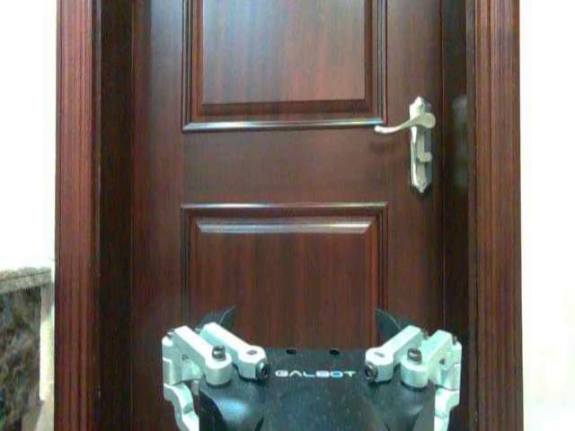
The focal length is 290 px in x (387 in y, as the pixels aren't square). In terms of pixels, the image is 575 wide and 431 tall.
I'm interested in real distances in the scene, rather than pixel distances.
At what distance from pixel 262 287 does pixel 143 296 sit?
270mm

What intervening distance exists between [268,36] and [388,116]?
30.0 cm

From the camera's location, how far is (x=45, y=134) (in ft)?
1.882

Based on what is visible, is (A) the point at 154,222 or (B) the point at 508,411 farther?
(A) the point at 154,222

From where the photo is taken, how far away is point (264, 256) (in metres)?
0.640

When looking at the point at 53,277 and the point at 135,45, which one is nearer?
the point at 53,277

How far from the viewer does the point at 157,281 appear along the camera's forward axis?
650 mm

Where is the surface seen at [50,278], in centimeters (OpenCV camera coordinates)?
(-45.1, 8.5, 53.7)

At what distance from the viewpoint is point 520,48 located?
522mm

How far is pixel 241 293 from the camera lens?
2.106 ft

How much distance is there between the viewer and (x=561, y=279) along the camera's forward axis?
0.507 meters

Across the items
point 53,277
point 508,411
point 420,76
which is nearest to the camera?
point 508,411

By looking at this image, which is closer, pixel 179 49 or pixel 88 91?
pixel 88 91

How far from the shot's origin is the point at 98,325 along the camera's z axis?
558 millimetres

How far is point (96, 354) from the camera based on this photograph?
0.554 metres

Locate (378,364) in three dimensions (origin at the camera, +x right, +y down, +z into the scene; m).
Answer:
(0.037, 0.048, 0.127)

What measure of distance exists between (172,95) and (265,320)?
1.426ft

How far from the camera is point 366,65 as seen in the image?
25.15 inches

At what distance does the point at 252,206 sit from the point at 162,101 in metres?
0.276

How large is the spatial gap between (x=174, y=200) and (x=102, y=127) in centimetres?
17.3

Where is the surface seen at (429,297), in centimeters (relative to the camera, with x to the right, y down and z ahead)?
(28.9, 12.6, 61.5)

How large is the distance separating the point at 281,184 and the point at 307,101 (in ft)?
0.488

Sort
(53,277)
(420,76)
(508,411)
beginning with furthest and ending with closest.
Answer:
(420,76) → (53,277) → (508,411)
